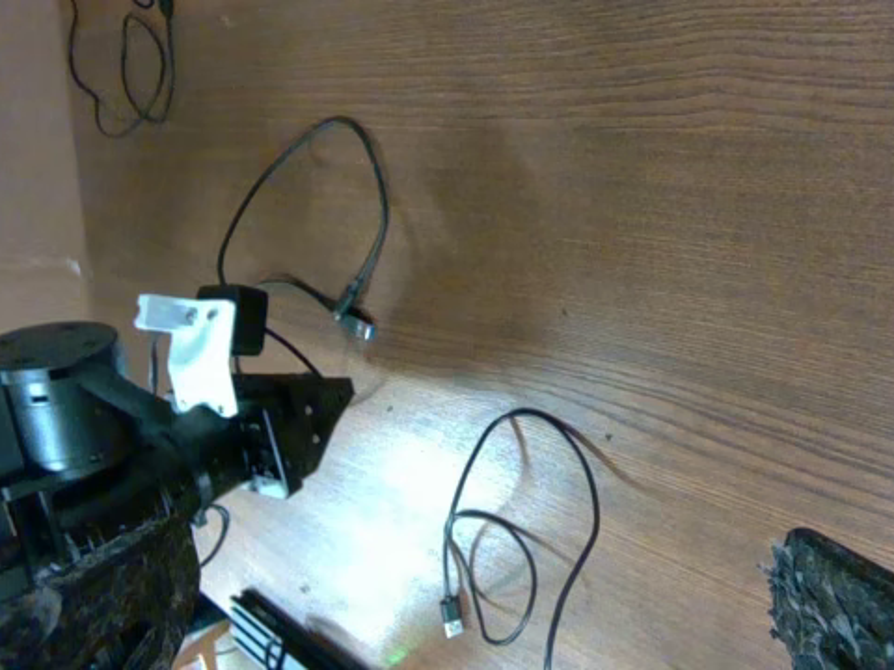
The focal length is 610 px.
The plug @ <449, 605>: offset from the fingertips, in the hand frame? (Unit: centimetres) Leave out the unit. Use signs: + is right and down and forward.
-3.4, 30.7, 25.8

